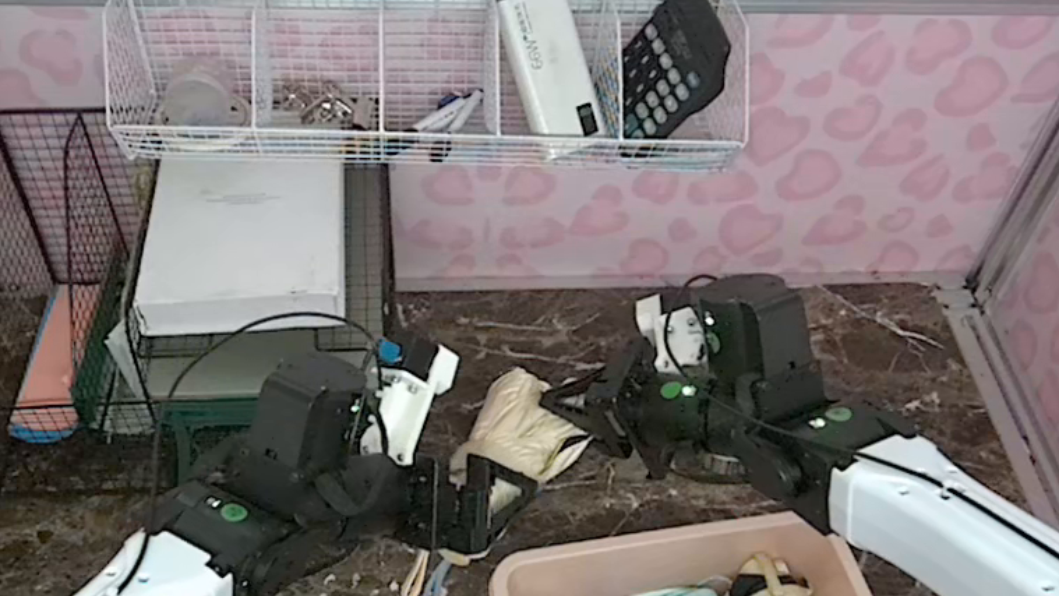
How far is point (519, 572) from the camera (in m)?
0.833
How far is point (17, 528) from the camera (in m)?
1.033
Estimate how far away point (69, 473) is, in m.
1.067
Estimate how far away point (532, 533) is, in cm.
102.3
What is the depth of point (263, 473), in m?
0.640
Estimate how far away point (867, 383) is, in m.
1.139
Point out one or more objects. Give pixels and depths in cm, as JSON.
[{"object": "black wire file rack", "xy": [94, 363], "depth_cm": 107.8}, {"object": "green document tray", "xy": [229, 380], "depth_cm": 63.3}]
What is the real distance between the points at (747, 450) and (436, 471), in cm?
20.2
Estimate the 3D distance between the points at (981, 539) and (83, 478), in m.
0.841
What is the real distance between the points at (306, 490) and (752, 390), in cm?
29.3
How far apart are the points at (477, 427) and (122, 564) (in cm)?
34.7
